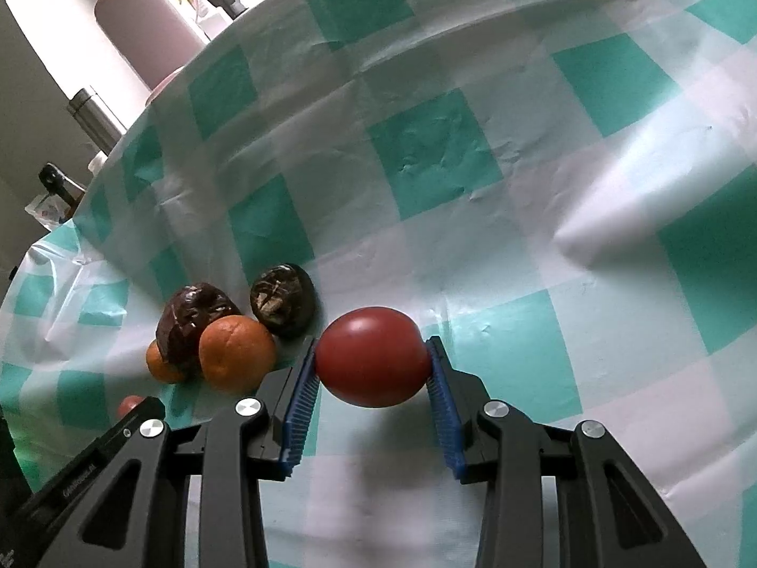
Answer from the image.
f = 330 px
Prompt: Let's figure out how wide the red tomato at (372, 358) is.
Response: 0.037 meters

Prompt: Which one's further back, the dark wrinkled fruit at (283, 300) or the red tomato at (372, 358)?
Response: the dark wrinkled fruit

